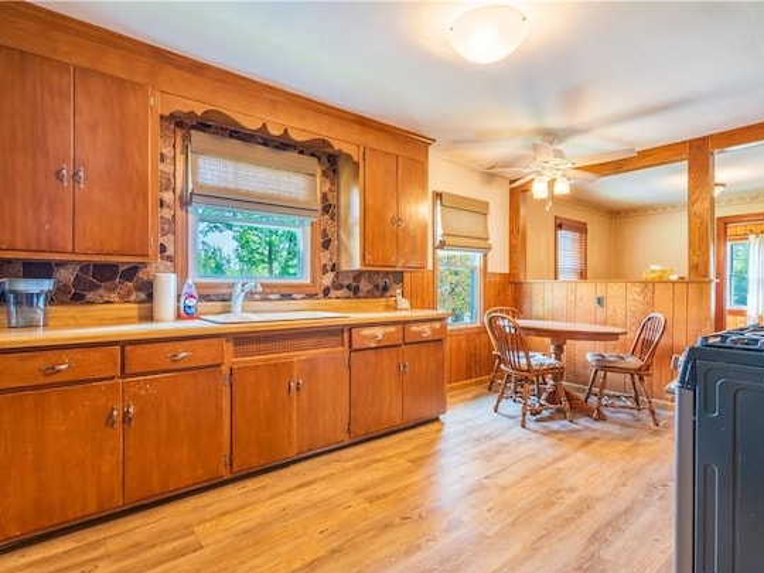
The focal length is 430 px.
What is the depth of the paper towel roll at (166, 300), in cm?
254.5
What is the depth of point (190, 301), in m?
2.666
